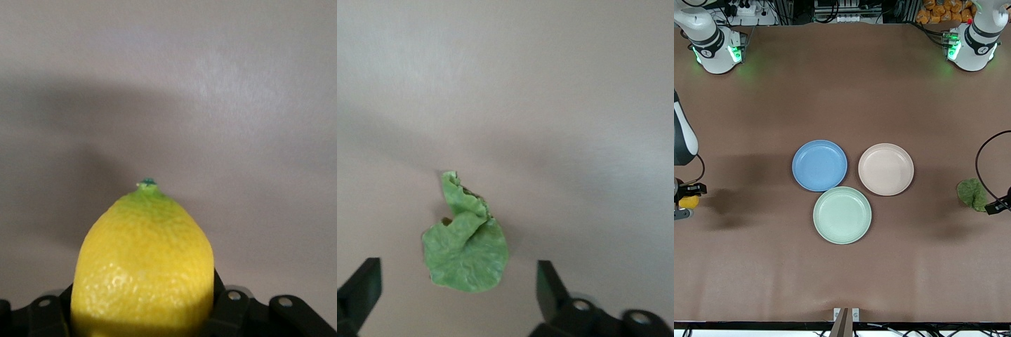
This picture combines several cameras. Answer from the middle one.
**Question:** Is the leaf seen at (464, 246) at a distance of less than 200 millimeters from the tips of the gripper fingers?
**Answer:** yes

